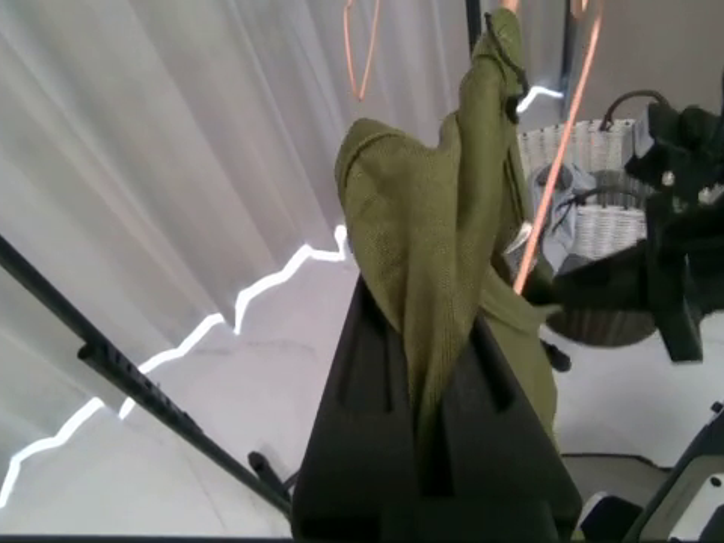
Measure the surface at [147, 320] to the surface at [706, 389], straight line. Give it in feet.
4.8 ft.

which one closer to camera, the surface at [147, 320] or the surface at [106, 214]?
The surface at [106, 214].

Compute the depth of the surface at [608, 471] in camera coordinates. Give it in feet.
3.4 ft.

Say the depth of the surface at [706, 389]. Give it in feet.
3.7 ft.

